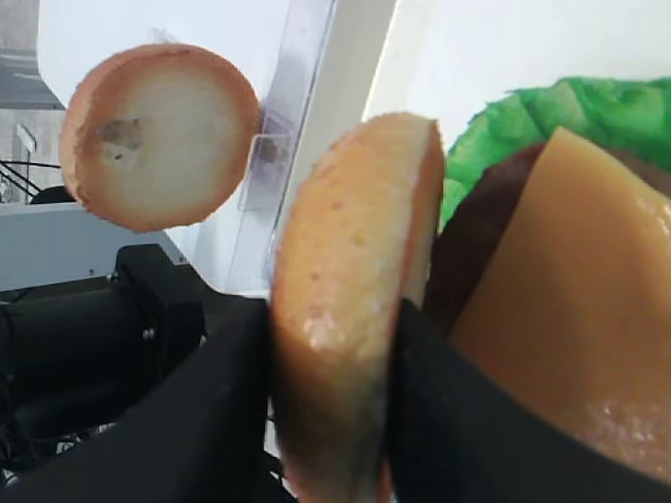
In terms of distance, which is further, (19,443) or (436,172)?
(19,443)

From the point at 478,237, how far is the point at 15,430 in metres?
0.357

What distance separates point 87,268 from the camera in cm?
96.3

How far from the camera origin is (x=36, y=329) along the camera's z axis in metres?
0.399

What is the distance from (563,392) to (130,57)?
0.212 metres

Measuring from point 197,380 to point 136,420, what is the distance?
12mm

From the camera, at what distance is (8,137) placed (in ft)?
15.175

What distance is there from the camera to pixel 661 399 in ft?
0.412

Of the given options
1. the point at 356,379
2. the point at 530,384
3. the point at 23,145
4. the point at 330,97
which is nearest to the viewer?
the point at 356,379

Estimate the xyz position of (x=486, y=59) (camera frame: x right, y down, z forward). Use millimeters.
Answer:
(53, -68, 212)

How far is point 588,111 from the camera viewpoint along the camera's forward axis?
0.531 ft

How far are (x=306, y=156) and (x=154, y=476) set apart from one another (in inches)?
8.37

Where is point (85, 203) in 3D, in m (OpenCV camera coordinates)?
(-0.111, -0.021, 0.269)

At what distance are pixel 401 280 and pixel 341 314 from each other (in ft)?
0.043

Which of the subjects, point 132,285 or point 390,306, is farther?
point 132,285

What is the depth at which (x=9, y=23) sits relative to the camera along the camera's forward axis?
2.906 m

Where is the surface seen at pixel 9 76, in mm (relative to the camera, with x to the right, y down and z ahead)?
(-578, -310, 1060)

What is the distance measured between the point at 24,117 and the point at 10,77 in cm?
356.3

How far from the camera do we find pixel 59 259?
92.7cm

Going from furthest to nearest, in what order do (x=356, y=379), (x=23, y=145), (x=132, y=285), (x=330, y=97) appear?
1. (x=23, y=145)
2. (x=132, y=285)
3. (x=330, y=97)
4. (x=356, y=379)

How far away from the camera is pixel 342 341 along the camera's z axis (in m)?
0.099

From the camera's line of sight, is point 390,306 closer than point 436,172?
Yes

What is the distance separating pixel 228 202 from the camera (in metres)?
0.349
